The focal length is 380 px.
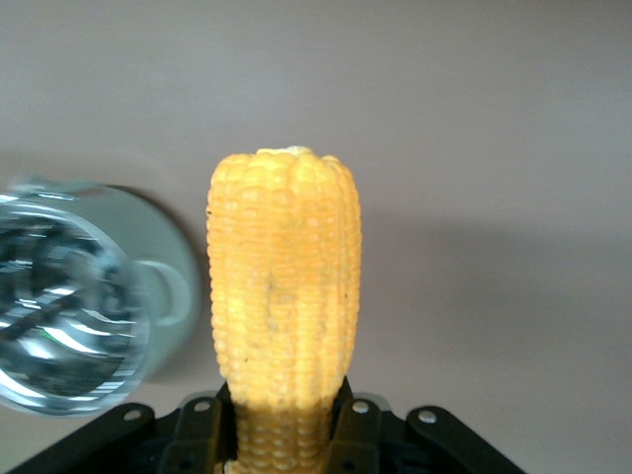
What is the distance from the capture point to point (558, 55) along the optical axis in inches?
15.82

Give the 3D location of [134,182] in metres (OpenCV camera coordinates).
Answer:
(-0.233, -0.072, 0.483)

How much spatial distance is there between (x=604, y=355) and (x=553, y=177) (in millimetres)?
235

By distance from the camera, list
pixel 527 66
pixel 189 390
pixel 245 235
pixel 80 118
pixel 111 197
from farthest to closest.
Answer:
pixel 189 390 → pixel 80 118 → pixel 111 197 → pixel 527 66 → pixel 245 235

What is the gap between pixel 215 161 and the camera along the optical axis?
1.527 ft

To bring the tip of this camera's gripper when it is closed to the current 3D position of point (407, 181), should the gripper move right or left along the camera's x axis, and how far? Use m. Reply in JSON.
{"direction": "right", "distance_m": 0.115}

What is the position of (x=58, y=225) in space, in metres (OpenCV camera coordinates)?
(-0.289, -0.014, 0.421)

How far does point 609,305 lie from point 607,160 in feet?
0.567

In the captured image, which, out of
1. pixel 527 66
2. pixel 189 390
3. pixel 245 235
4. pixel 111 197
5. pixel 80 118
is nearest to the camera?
pixel 245 235

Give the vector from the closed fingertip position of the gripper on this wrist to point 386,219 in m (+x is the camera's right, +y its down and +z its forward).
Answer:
(0.092, -0.082, 0.295)

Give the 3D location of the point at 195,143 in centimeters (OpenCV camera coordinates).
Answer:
(-15.0, -11.5, 46.4)

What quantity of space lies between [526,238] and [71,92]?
1.896 ft

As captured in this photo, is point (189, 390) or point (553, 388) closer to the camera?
point (553, 388)

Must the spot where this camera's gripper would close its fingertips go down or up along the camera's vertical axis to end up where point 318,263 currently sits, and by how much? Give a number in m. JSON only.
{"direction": "up", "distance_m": 0.053}

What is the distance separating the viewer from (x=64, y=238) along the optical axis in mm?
431

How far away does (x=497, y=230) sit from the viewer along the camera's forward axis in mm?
447

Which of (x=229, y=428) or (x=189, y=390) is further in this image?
(x=189, y=390)

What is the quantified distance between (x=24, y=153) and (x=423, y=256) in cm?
52.6

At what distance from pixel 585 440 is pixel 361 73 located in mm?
545

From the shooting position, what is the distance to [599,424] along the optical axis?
1.601 ft

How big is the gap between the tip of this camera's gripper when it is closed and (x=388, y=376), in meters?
0.376

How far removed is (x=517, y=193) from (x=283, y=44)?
315 mm

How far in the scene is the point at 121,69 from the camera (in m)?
0.454

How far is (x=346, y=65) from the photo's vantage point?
0.426 meters

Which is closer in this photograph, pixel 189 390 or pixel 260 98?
pixel 260 98

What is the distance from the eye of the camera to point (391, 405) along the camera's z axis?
513mm

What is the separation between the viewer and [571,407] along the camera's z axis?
48.7 centimetres
